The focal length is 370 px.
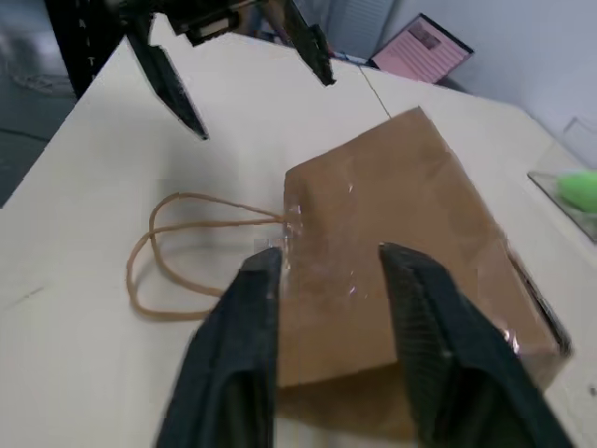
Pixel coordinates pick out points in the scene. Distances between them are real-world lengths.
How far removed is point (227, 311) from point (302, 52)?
16.5 cm

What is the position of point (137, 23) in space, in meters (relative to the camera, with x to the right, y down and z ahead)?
(-0.080, -0.103, 0.187)

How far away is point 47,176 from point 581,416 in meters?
0.41

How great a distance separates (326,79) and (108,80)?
0.30 metres

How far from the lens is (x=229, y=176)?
0.32 m

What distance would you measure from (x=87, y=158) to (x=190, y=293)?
0.15 m

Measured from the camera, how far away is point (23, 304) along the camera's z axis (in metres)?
0.19

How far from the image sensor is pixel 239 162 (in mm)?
343

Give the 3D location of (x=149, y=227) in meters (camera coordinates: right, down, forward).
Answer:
(-0.100, 0.001, 0.255)

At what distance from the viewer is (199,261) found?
246 millimetres

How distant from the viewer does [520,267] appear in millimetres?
128

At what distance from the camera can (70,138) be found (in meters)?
0.30

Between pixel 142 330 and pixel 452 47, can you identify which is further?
pixel 452 47

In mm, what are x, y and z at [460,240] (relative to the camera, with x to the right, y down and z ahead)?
(67, 6, 148)

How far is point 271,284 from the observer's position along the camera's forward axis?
77 mm

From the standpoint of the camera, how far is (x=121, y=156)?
30.3cm

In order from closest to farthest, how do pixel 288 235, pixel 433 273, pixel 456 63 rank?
pixel 433 273 < pixel 288 235 < pixel 456 63

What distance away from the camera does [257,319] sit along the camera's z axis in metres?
0.07

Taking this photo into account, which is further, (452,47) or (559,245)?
(452,47)

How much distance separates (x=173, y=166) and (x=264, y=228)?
97 millimetres

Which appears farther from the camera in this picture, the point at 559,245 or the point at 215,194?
the point at 559,245

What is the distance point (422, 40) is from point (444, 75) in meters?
0.15

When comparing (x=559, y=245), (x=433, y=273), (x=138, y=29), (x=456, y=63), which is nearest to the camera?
(x=433, y=273)
